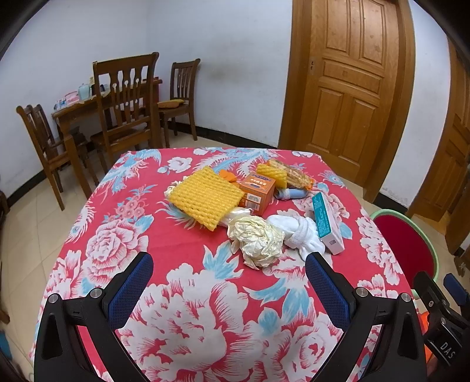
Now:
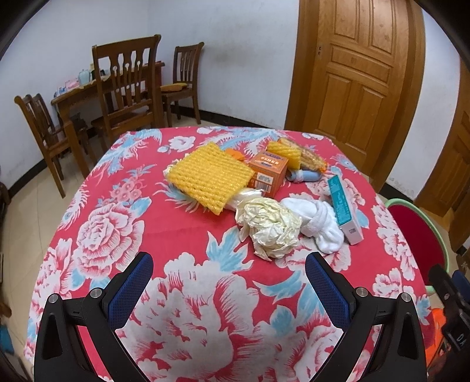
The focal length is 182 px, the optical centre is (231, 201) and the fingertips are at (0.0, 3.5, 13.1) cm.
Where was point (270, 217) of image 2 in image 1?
[256, 232]
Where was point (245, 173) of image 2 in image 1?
[235, 195]
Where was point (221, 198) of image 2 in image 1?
[215, 216]
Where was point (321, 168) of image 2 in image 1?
[307, 186]
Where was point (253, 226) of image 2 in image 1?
[242, 240]
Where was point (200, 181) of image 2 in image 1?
[197, 202]
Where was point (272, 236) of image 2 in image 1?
[257, 248]
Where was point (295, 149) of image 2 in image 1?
[282, 170]
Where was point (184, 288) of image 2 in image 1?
[184, 293]
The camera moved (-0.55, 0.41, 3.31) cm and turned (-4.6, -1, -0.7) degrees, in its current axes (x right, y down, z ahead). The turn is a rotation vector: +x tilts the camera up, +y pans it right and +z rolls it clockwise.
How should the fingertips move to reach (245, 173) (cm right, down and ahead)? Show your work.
Same point in image 1: (235, 195)
Lens distortion: small
Without the rotation = (235, 195) rotated by (4.6, 1, 0.7) degrees = (238, 180)
Disparity in x = 238 - 245 = -7 px, too small to triangulate
Depth: about 21.4 cm
Right of the camera = (x - centre x) * depth / focal length = (245 - 231) * 21.4 / 182 = 1.6 cm
Down from the camera = (y - centre y) * depth / focal length = (173 - 201) * 21.4 / 182 = -3.3 cm
From the fingertips = (right, down, depth) - fingertips = (1.6, -3.3, 21.4) - (0.0, 3.5, 13.1) = (1.6, -6.8, 8.3) cm
Is that point where the fingertips would close? no
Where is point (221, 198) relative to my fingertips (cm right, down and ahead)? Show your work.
Same point in image 1: (215, 216)
Lens distortion: small
Without the rotation = (215, 216) rotated by (4.6, 1, 0.7) degrees = (218, 201)
Disparity in x = 218 - 221 = -3 px, too small to triangulate
Depth: about 18.6 cm
Right of the camera = (x - centre x) * depth / focal length = (221 - 231) * 18.6 / 182 = -1.0 cm
Down from the camera = (y - centre y) * depth / focal length = (198 - 201) * 18.6 / 182 = -0.3 cm
From the fingertips = (right, down, depth) - fingertips = (-1.0, -0.3, 18.6) - (0.0, 3.5, 13.1) = (-1.0, -3.8, 5.5) cm
Is that point where the fingertips would close? no
